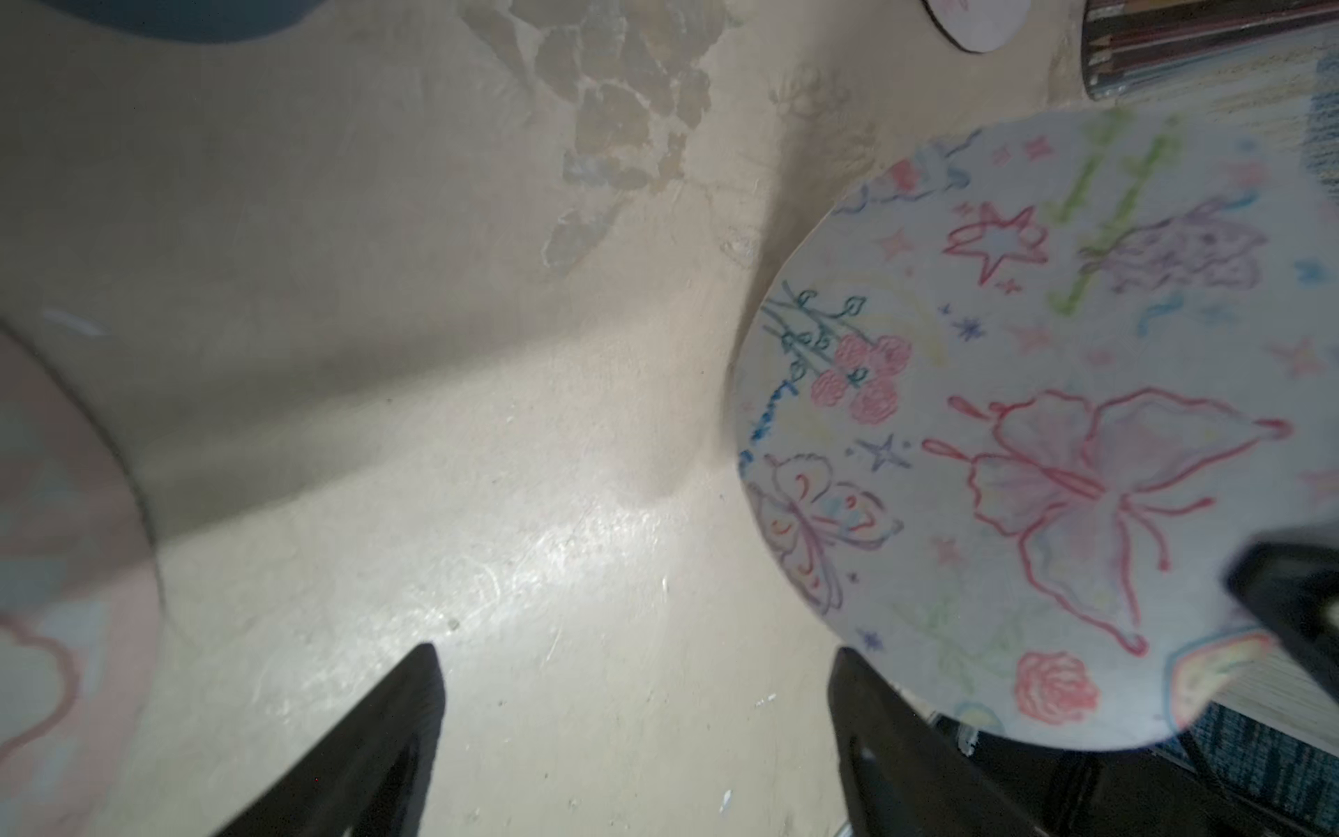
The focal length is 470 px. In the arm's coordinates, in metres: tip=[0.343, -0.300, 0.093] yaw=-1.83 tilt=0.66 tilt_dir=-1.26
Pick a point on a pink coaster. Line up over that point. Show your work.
Pink coaster: pixel (109, 608)
Where the gripper would land: (534, 545)
Offset right in the picture ≈ -0.096 m
Offset up in the picture ≈ 0.009 m, after correcting for the viewing angle (in raw pixels, the point is below the landing spot)
Picture right, in the arm's axes = (cos(yaw), sin(yaw)) = (cos(-1.83), sin(-1.83)) = (-0.256, -0.967)
Picture up, in the arm's axes = (-sin(yaw), cos(yaw)) = (0.967, -0.256)
Move = offset right × picture right + offset up × picture up = -0.096 × (-0.256, -0.967) + 0.009 × (0.967, -0.256) = (0.033, 0.091) m
New position = tip + move = (0.343, -0.300) + (0.033, 0.091) = (0.376, -0.209) m
Distance to move = √(0.033² + 0.091²) = 0.097 m
Lined up to begin with (within 0.02 m)? 0.097 ≥ 0.02, so no
